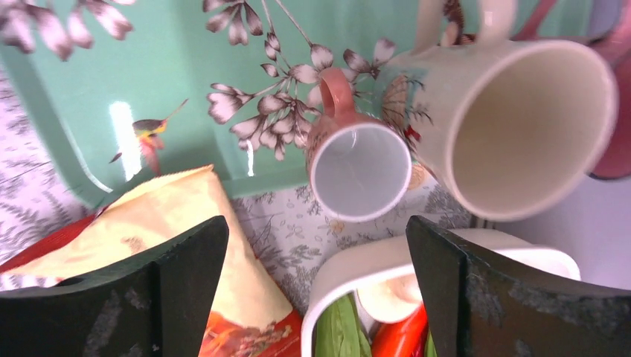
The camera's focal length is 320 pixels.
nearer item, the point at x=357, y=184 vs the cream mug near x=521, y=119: the cream mug near x=521, y=119
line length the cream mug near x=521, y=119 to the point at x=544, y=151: 25 millimetres
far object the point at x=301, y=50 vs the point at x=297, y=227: the point at x=297, y=227
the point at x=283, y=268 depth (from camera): 342 millimetres
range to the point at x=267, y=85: 261 millimetres
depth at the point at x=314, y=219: 324 millimetres
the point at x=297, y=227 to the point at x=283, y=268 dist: 52 millimetres
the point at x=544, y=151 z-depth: 179 millimetres
